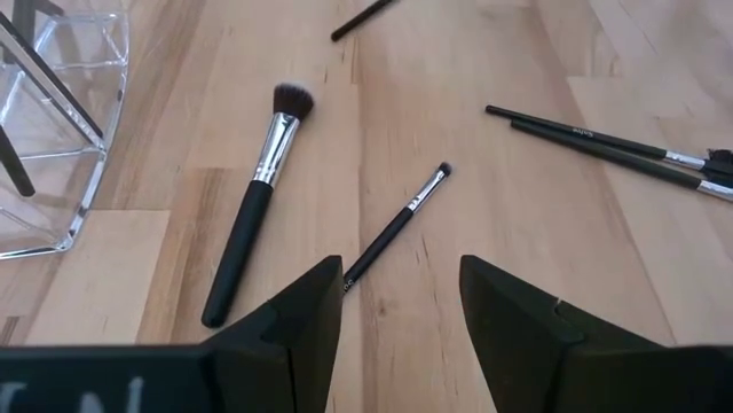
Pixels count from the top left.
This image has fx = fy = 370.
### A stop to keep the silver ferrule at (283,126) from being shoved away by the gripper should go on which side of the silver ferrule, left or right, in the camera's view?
Left.

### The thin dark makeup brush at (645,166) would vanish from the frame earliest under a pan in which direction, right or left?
Left.

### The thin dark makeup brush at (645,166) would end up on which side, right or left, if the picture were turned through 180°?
Left.

